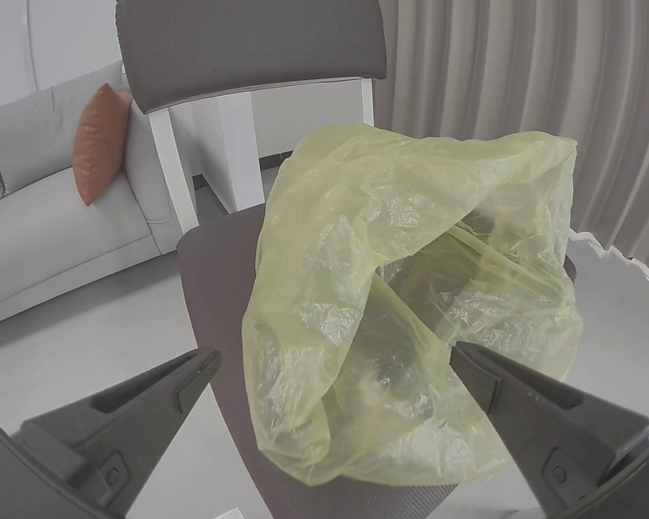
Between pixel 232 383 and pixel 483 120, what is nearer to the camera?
pixel 232 383

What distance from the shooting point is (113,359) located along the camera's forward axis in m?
0.604

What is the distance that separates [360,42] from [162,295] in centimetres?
92.5

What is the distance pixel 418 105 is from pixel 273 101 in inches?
36.52

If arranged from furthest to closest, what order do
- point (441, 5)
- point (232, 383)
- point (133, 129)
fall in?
point (441, 5)
point (133, 129)
point (232, 383)

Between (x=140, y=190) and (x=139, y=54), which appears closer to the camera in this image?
(x=139, y=54)

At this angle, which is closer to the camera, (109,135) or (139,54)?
(139,54)

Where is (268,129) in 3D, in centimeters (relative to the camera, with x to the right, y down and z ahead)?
(-37.1, -83.2, 147.5)

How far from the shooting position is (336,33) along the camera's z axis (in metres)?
0.273

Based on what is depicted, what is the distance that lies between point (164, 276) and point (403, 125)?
1.663 meters

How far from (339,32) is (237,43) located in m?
0.154

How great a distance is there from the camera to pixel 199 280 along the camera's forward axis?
245 mm

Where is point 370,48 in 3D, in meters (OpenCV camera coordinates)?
(0.073, -0.329, 0.311)

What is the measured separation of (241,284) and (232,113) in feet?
2.336

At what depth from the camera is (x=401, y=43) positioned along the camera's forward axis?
1.203 m

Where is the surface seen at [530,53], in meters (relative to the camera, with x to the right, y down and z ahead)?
(0.953, -0.904, 0.700)

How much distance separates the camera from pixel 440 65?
3.660 feet

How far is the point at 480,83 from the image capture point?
3.247 ft

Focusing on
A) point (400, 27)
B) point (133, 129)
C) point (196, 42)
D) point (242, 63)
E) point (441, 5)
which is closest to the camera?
point (196, 42)

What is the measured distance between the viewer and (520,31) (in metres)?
0.695

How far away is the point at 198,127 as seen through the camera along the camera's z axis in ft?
3.287

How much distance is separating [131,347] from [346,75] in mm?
885

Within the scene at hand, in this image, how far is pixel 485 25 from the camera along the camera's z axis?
2.597 ft
